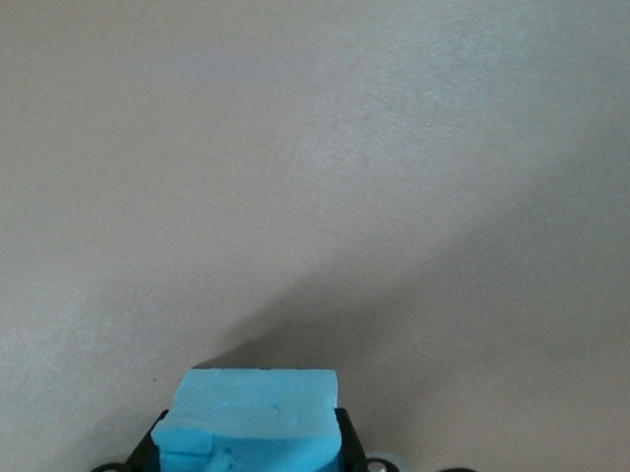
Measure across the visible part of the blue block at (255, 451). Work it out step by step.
Real span ~ 5.1 cm
Opposite edges: (161, 451), (337, 451)
Span in pixels = 337 - 161 = 176 px
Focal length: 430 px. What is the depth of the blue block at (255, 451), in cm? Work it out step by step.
Depth = focal length * real span / span in pixels = 430 * 5.1 / 176 = 12.5 cm
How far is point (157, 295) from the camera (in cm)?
18.0
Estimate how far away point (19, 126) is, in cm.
17.6
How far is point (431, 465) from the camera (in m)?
0.18
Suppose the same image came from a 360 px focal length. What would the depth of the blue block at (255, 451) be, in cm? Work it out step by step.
Depth = focal length * real span / span in pixels = 360 * 5.1 / 176 = 10.4 cm
